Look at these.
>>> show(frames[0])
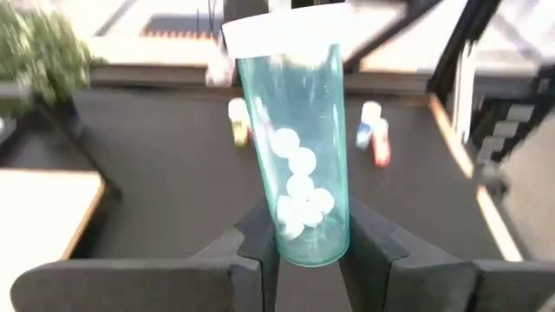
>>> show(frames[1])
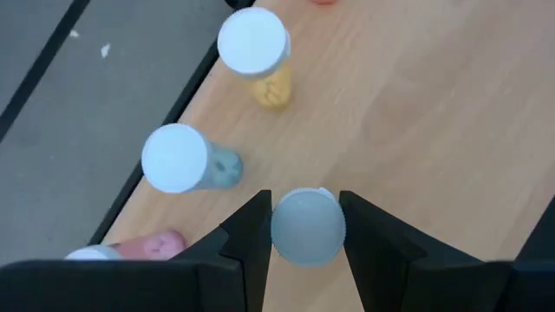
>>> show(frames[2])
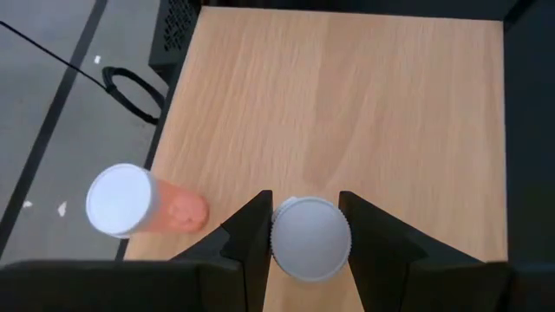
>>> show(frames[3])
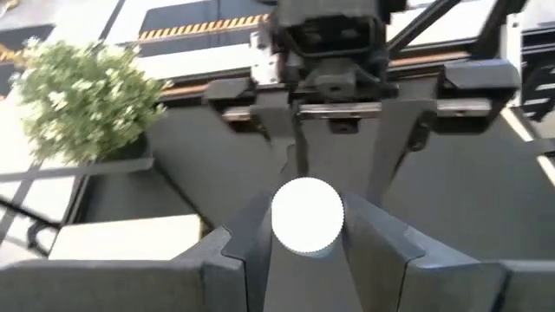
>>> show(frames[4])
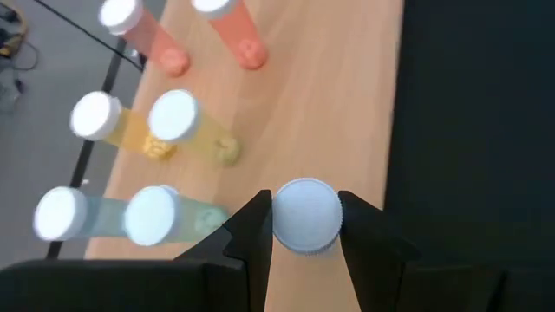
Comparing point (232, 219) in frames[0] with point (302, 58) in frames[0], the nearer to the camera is point (302, 58) in frames[0].
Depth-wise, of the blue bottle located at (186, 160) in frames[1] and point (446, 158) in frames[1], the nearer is the blue bottle located at (186, 160) in frames[1].
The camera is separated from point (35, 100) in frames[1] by 118 cm.
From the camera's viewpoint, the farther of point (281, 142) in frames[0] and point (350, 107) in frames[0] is point (350, 107) in frames[0].
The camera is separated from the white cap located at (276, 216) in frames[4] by 10 cm.
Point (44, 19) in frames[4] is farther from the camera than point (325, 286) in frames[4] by 169 cm.
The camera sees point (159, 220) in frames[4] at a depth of 12 cm.
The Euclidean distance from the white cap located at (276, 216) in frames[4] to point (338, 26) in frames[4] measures 16 cm.
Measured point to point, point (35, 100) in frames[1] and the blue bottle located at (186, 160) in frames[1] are 150 cm apart.
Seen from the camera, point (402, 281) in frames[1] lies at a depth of 6 cm.
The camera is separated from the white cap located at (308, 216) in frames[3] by 9 cm.
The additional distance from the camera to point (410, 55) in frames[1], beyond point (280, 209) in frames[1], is 6 cm.
